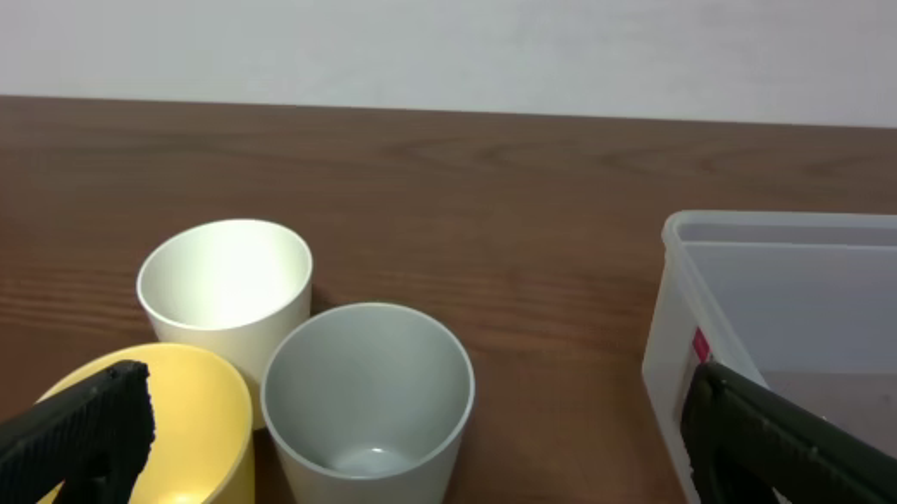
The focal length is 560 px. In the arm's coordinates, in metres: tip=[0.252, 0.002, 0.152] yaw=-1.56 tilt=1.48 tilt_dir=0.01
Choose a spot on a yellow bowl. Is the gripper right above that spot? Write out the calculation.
Yellow bowl: pixel (197, 470)
Spot straight below the gripper: below the image
Gap right in the image ≈ -0.085 m
Gap up in the image ≈ 0.075 m
Image right, in the arm's axes = (cos(yaw), sin(yaw)) = (cos(-1.56), sin(-1.56)) = (0.011, -1.000)
Image up, in the arm's axes = (-sin(yaw), cos(yaw)) = (1.000, 0.011)
Move = gap right * image right + gap up * image up = -0.085 * (0.011, -1.000) + 0.075 * (1.000, 0.011) = (0.074, 0.086) m
New position = tip + move = (0.252, 0.002) + (0.074, 0.086) = (0.326, 0.088) m
Distance to move = sqrt(0.074^2 + 0.086^2) = 0.113 m
Lined up (within 0.02 m)? 0.113 >= 0.02, so no
